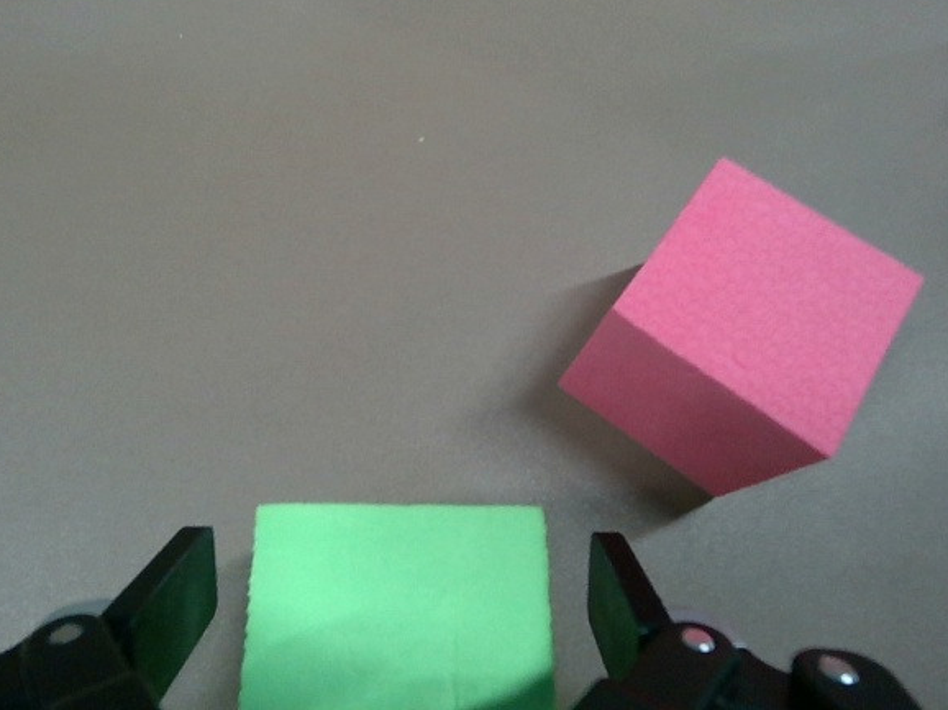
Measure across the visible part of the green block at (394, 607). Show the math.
True size ≈ 5.8 cm
Opposite edges: (250, 607), (548, 607)
Apparent size = 548 - 250 = 298 px
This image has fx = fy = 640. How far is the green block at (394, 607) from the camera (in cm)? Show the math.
Depth = focal length × true size / apparent size = 640 × 5.8 / 298 = 12.5 cm
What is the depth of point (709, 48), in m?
0.27
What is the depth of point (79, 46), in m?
0.25
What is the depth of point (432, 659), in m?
0.12
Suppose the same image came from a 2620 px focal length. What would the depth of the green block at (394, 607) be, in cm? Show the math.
Depth = focal length × true size / apparent size = 2620 × 5.8 / 298 = 51.0 cm
